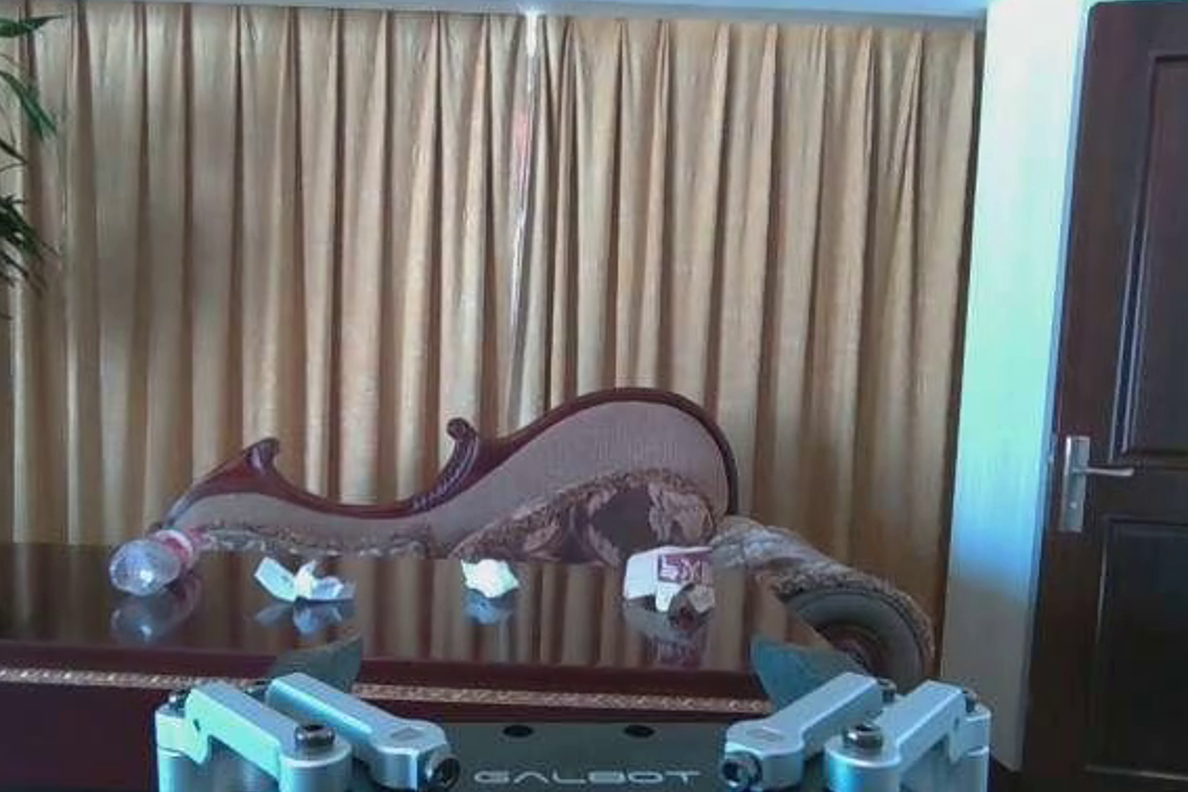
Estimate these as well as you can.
[request] What gripper opening do I need for the bottle located at (154,562)? [centimetres] Just the number.
[reply] 6.3
